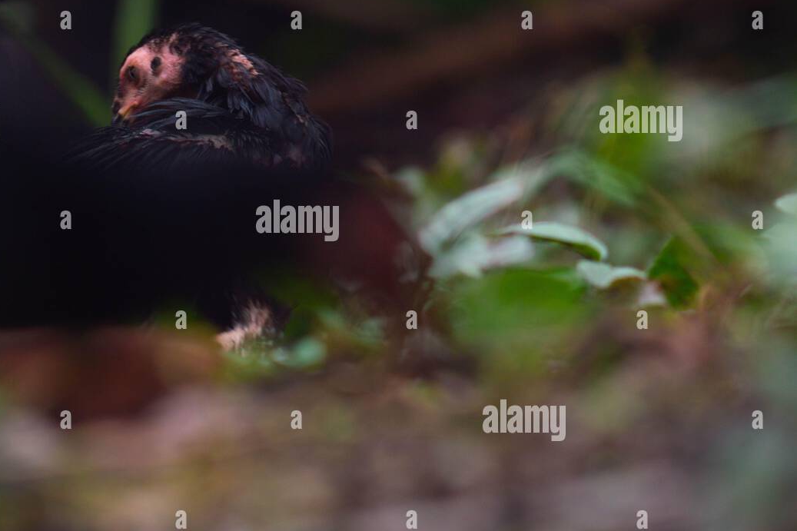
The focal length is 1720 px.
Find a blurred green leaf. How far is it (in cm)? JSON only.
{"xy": [474, 209], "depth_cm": 87.2}
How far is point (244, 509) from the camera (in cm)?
111.2
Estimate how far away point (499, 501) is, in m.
1.023
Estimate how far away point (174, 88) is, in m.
0.758
